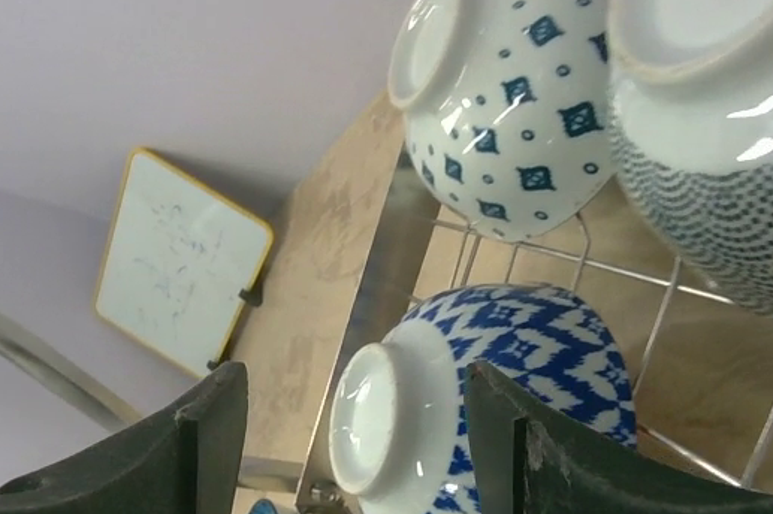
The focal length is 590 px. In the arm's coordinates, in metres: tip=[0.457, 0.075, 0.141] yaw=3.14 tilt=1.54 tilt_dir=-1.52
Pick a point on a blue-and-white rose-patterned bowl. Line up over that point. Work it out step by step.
Blue-and-white rose-patterned bowl: pixel (398, 414)
Going straight down, the gripper lands at: (698, 453)
Gap right in the picture: about -0.018 m
Gap up in the picture: about 0.000 m
Picture right, in the arm's axes = (cos(yaw), sin(yaw)) = (cos(3.14), sin(3.14)) = (-1.000, 0.002)
Picture up, in the arm's axes = (-sin(yaw), cos(yaw)) = (-0.002, -1.000)
Move = gap right * picture right + gap up * picture up = -0.018 * (-1.000, 0.002) + 0.000 * (-0.002, -1.000) = (0.018, 0.000) m
Target = tip + move = (0.457, 0.075) + (0.018, 0.000) = (0.475, 0.075) m
Distance to move = sqrt(0.018^2 + 0.000^2) = 0.018 m
Lined up to begin with (within 0.02 m)? 0.018 < 0.02, so yes
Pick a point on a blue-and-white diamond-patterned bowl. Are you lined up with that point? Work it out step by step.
Blue-and-white diamond-patterned bowl: pixel (501, 53)
Going straight down, the gripper lands at: (698, 453)
Gap right in the picture: about 0.047 m (as if seen from straight overhead; perspective puts the point's pixel left of the landing spot)
Gap up in the picture: about 0.096 m
Picture right, in the arm's axes = (cos(yaw), sin(yaw)) = (cos(3.14), sin(3.14)) = (-1.000, 0.002)
Picture up, in the arm's axes = (-sin(yaw), cos(yaw)) = (-0.002, -1.000)
Move = gap right * picture right + gap up * picture up = 0.047 * (-1.000, 0.002) + 0.096 * (-0.002, -1.000) = (-0.047, -0.096) m
Target = tip + move = (0.457, 0.075) + (-0.047, -0.096) = (0.410, -0.021) m
Distance to move = sqrt((-0.047)^2 + (-0.096)^2) = 0.107 m
Lined up (within 0.02 m)? 0.107 >= 0.02, so no
